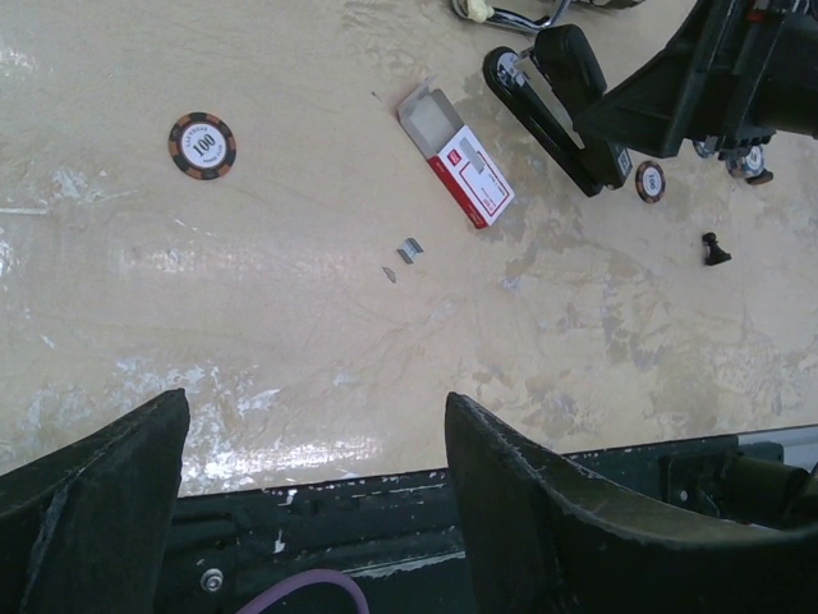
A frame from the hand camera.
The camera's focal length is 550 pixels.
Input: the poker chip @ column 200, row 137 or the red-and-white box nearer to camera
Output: the poker chip
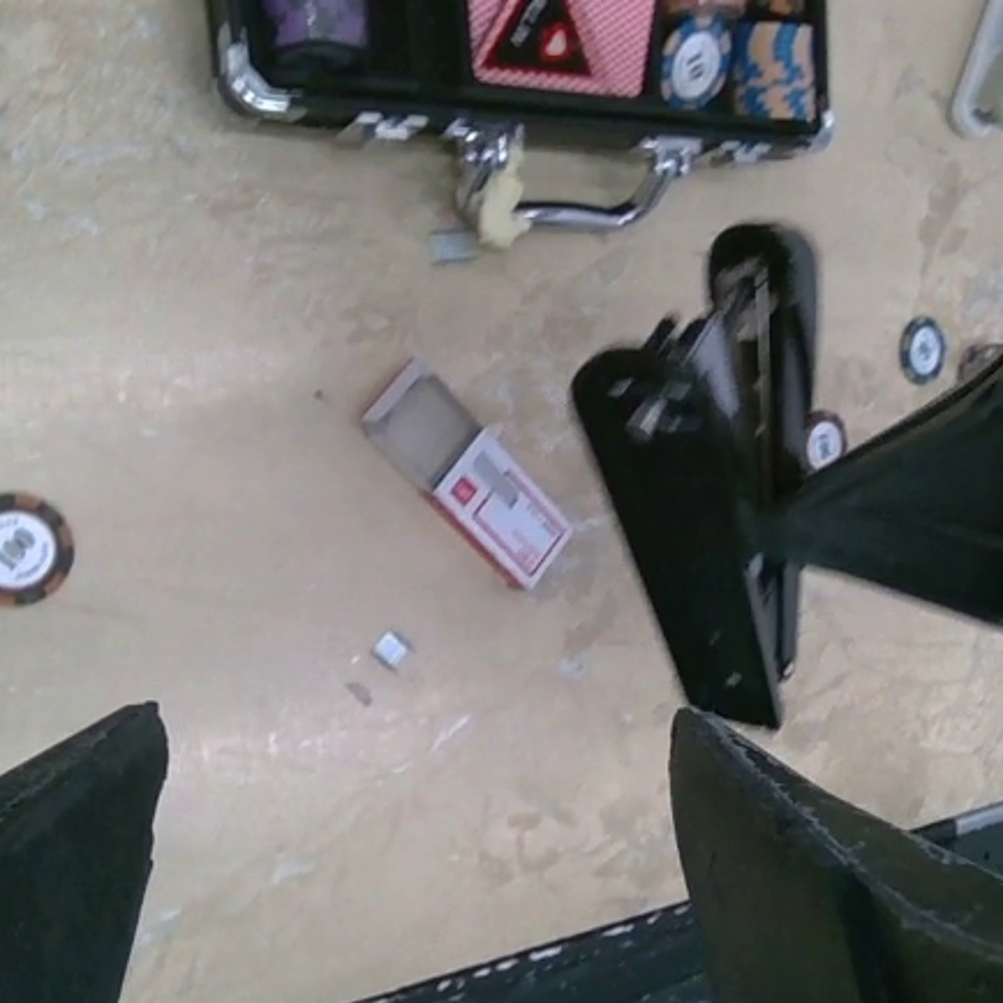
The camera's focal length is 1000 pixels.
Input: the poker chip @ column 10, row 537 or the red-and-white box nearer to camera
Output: the poker chip
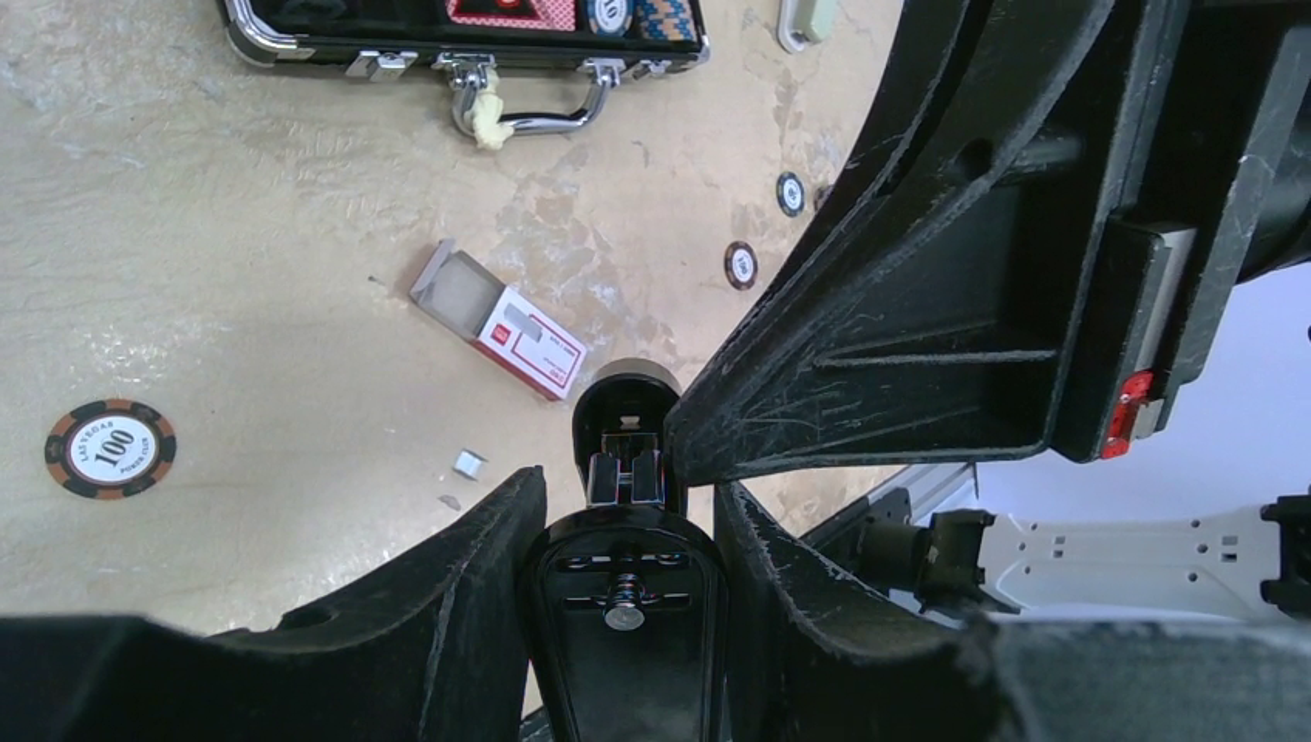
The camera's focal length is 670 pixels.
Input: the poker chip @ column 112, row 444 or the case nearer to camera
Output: the poker chip
